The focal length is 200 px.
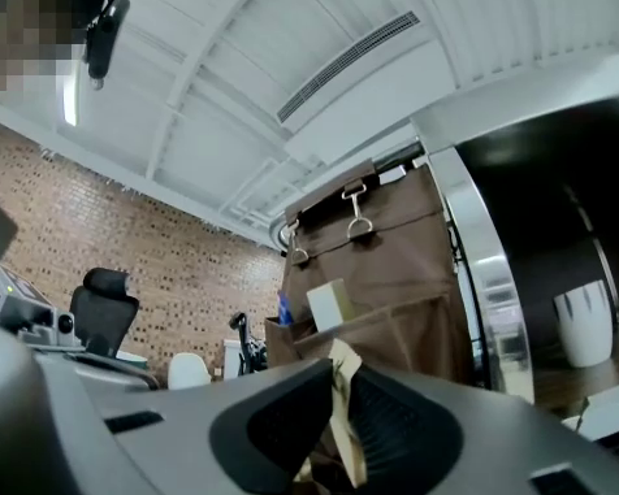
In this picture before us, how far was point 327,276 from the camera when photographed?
23.9 cm

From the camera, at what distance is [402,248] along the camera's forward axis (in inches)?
6.94

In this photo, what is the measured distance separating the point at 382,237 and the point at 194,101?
2.46m

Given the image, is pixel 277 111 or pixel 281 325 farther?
pixel 277 111

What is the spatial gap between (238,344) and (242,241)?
159.5cm

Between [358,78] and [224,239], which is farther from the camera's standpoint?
[224,239]

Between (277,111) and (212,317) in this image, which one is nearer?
(277,111)

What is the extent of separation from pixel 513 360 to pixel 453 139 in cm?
18.9

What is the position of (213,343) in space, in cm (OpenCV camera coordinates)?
(-133.4, 127.7, 243.5)

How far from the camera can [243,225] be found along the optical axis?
3.24 meters

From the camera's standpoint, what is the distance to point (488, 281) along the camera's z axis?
0.302ft

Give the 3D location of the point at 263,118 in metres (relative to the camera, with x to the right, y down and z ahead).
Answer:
(-0.528, -1.377, 1.937)

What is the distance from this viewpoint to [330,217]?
0.27 m

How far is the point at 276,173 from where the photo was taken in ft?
8.09

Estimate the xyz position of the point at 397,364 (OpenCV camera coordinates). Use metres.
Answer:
(0.050, 0.070, 0.097)

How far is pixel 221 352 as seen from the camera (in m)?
2.46

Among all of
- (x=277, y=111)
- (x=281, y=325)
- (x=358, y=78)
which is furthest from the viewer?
(x=277, y=111)

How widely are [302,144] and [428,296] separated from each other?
1977 mm

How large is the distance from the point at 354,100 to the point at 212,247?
2.59 metres

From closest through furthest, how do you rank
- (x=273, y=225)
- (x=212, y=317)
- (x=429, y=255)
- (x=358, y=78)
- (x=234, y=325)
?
(x=429, y=255) < (x=273, y=225) < (x=358, y=78) < (x=234, y=325) < (x=212, y=317)

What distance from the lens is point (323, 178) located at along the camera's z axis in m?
2.37

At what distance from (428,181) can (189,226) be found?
315.1 cm

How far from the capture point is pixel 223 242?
2987 millimetres
